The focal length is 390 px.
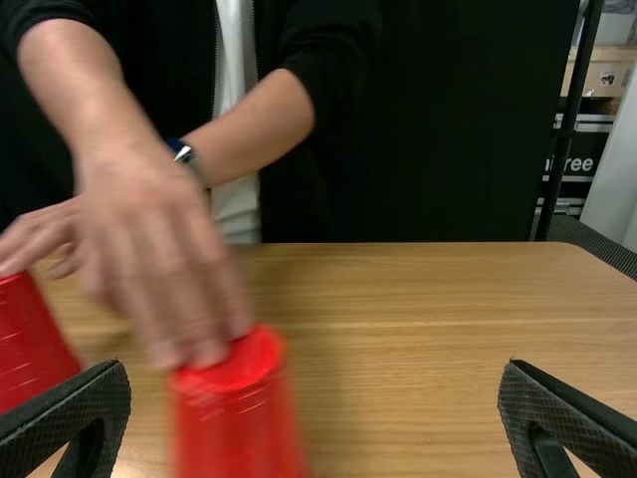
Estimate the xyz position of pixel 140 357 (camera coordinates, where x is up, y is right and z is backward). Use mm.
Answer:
(-116, -171, -384)

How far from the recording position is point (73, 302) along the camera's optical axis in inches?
18.67

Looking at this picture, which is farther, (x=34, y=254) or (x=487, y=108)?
(x=487, y=108)

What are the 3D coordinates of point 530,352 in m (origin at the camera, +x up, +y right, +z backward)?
(-0.114, 0.225, -0.393)

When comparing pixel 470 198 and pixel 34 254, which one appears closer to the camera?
pixel 34 254

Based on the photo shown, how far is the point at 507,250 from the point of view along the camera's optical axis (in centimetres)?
62.4

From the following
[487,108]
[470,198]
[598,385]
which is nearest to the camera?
[598,385]

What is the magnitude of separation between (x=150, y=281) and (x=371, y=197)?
73.7cm

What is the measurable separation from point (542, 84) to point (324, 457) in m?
0.931

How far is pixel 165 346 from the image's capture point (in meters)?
0.210

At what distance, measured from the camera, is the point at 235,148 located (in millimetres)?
410

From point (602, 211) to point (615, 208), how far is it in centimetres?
6.2

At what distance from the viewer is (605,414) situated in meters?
0.064

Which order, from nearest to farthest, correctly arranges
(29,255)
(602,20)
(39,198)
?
(29,255), (39,198), (602,20)

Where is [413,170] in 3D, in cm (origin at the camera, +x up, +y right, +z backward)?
(16.3, 23.6, -89.8)

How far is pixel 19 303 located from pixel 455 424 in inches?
13.86

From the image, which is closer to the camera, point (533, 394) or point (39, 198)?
point (533, 394)

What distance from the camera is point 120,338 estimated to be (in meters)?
0.411

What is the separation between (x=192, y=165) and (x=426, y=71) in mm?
640

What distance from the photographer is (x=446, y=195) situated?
36.73 inches

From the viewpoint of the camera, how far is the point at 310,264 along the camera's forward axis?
574mm

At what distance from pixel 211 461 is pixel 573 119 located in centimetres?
112.0

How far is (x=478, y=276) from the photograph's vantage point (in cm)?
54.3
